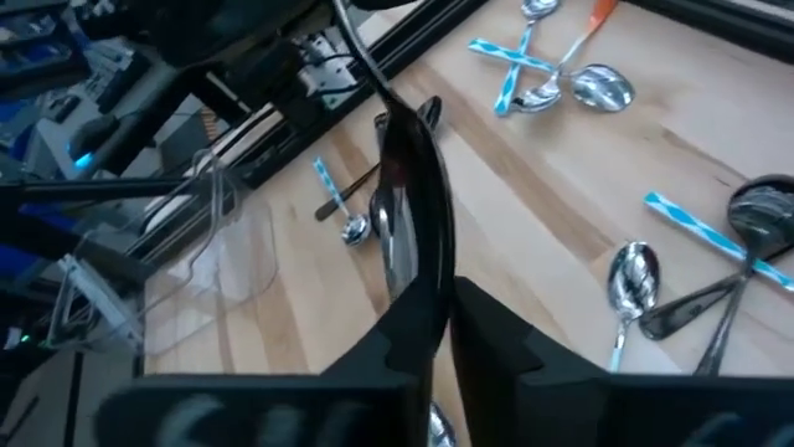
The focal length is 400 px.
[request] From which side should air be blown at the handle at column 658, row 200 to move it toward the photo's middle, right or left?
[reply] Right
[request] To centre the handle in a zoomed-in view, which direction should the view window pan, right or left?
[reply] Right
